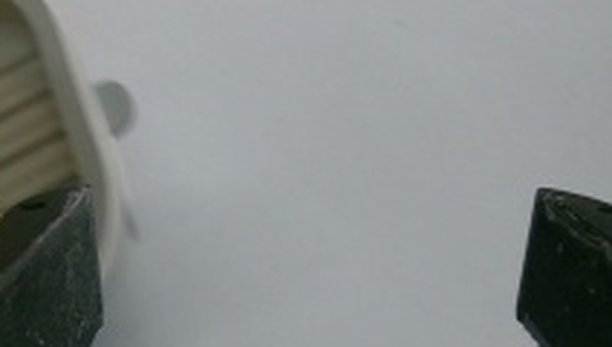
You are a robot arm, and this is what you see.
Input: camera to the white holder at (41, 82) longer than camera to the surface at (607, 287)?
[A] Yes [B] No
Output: A
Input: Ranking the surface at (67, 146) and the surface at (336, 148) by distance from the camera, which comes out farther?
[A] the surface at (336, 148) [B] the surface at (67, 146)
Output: A
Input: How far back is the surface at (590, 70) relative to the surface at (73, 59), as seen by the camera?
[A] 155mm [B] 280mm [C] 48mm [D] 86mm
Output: A
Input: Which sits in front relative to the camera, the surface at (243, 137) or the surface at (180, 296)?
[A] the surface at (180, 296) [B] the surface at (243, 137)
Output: A
